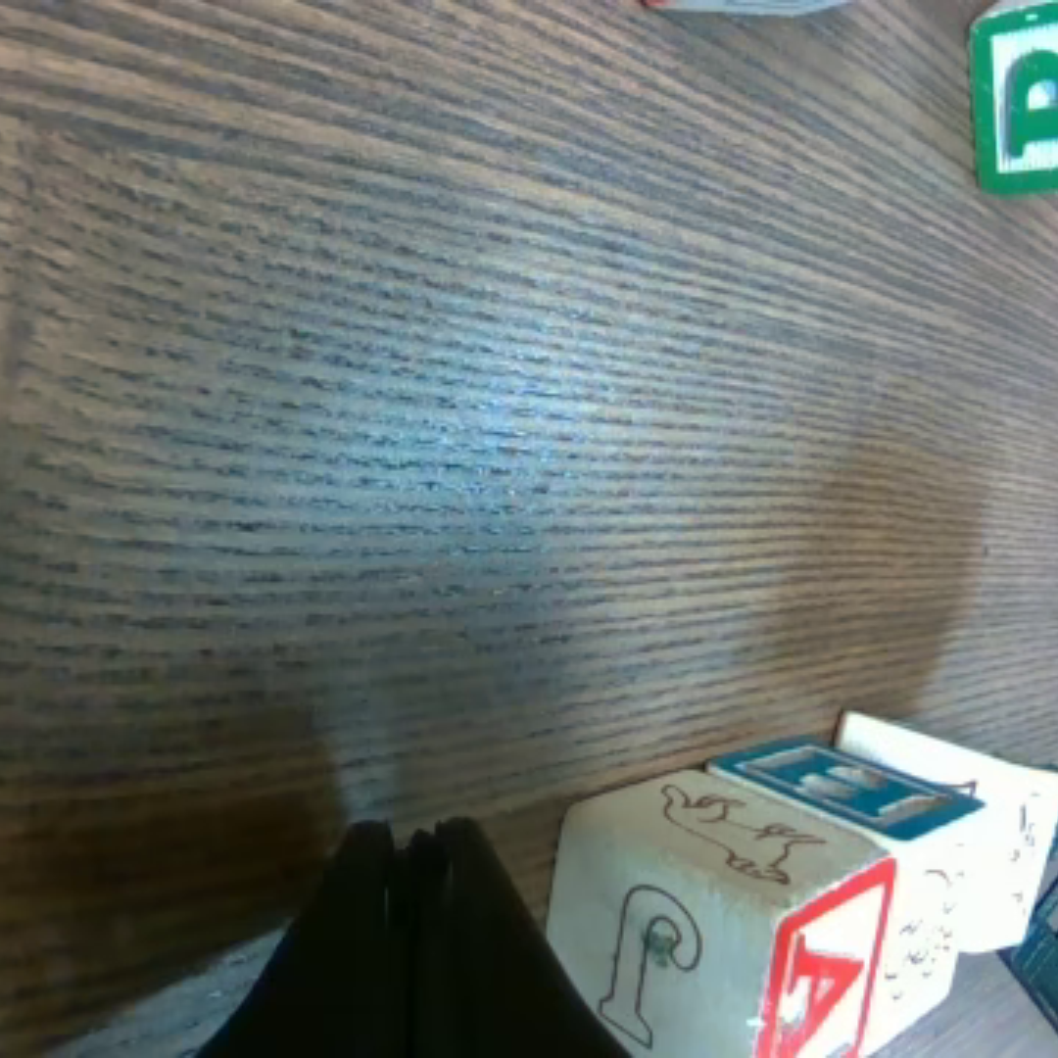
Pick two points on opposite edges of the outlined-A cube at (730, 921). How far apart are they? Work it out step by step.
Physical size: about 4.0 cm
Endpoints: (551, 894), (879, 945)
Apparent size = sqrt((879 - 551)^2 + (945 - 894)^2) = 332 px
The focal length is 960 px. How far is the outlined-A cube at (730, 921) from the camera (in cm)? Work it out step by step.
Distance from the camera = focal length * physical size / apparent size = 960 * 4.0 / 332 = 11.6 cm
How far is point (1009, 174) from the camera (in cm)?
16.5
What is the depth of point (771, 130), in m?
0.128
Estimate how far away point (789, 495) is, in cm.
14.7
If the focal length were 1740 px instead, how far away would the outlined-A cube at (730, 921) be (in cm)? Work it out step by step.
Distance from the camera = focal length * physical size / apparent size = 1740 * 4.0 / 332 = 21.0 cm
